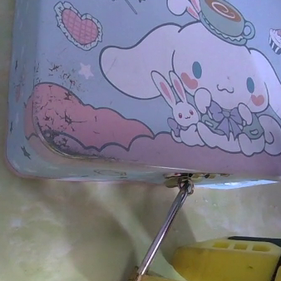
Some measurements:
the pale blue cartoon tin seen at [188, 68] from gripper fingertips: 90 millimeters
